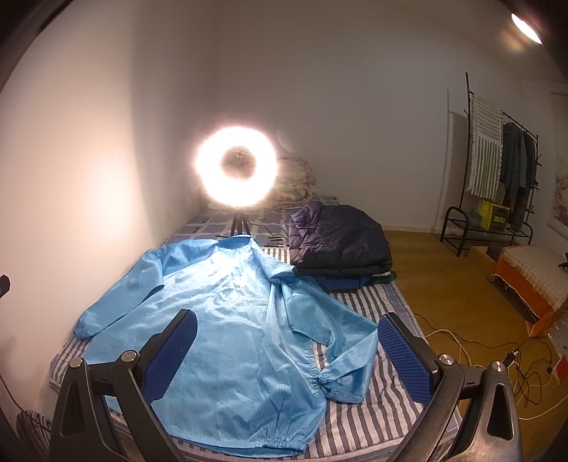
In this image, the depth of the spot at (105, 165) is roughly 58 cm.
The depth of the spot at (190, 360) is 36 cm.
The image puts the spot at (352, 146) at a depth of 180 cm.
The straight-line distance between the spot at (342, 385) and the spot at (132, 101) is 117 cm.
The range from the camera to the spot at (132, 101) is 62 cm.
